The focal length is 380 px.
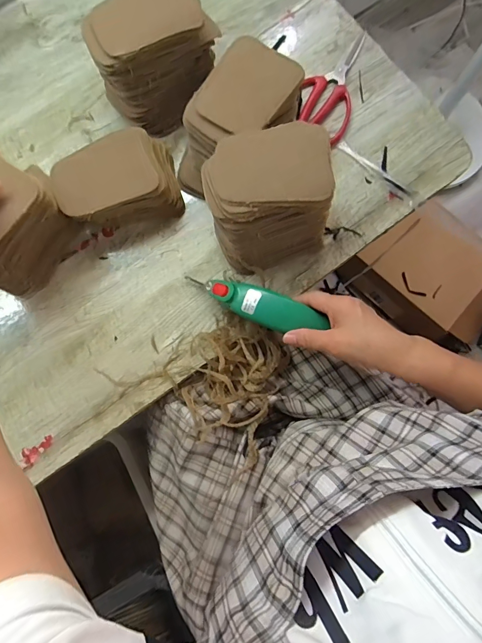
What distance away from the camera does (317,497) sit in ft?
0.878

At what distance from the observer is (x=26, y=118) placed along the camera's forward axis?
53.8cm

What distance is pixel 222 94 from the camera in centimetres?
42.7

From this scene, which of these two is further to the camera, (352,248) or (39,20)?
(39,20)

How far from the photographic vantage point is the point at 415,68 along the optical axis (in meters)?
1.155

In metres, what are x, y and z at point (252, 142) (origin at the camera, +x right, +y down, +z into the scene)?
(0.012, -0.182, 0.387)

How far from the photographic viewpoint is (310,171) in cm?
38.4

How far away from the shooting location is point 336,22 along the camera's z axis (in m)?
0.562

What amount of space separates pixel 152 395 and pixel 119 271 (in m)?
0.163

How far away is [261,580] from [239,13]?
0.706 metres

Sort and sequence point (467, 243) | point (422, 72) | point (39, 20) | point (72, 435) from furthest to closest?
point (422, 72) > point (467, 243) > point (39, 20) > point (72, 435)

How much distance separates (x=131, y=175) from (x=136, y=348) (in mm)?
205

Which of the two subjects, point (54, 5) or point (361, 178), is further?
point (54, 5)

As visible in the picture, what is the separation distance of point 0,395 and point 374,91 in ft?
2.111

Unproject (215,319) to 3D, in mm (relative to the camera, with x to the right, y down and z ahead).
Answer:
(-32, -3, 476)

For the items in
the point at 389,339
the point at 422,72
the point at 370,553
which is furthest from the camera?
the point at 422,72

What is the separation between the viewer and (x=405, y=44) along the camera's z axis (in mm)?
1136

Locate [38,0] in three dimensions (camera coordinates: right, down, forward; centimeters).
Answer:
(-30.8, -48.8, 58.0)

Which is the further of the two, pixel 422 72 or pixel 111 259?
pixel 422 72

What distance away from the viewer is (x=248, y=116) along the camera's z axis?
0.421 m

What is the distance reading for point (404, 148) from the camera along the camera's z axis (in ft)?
1.716

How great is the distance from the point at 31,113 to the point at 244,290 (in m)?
0.412

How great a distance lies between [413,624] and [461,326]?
0.916 meters
